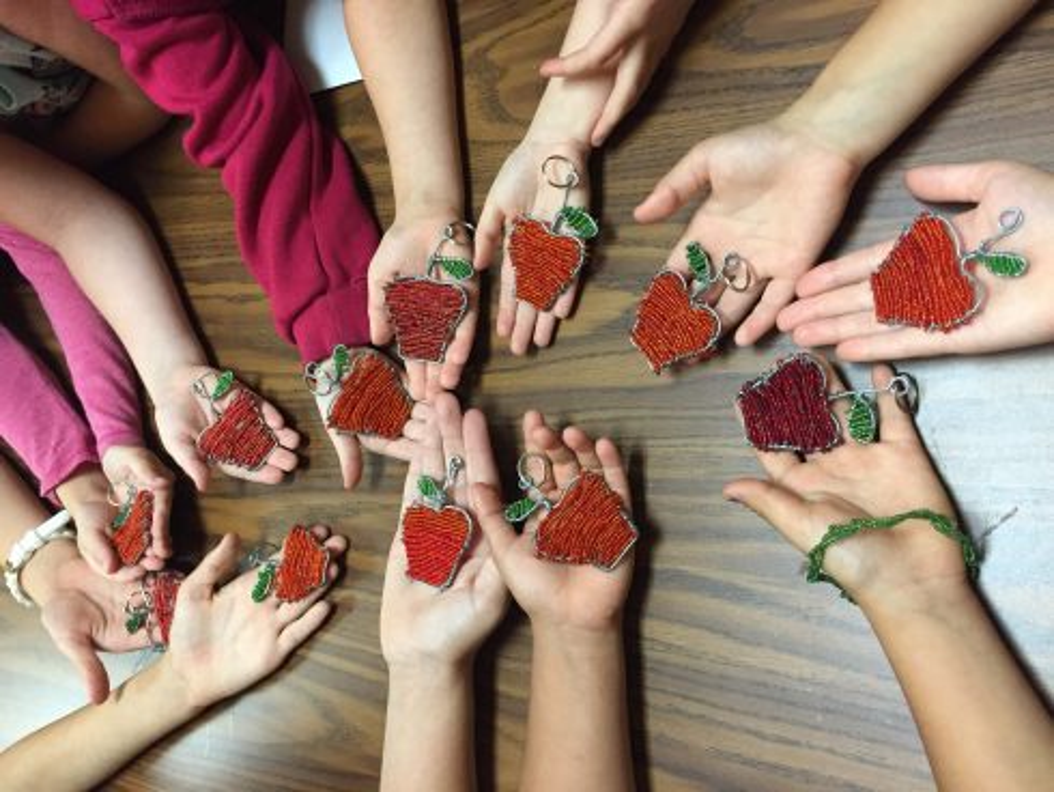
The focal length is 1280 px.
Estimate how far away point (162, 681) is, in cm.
88.9
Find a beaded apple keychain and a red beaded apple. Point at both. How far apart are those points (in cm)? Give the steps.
Beaded apple keychain: at (807, 407), depth ≈ 69.8 cm
Red beaded apple: at (549, 244), depth ≈ 75.8 cm
Offset across the image ≈ 17.0 cm
Depth offset = 75.8 - 69.8 = 6.0 cm
Distance = √(offset across the image² + depth offset²) = √(17.0² + 6.0²) = 18.0 cm
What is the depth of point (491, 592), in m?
0.78
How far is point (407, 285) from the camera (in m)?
0.79
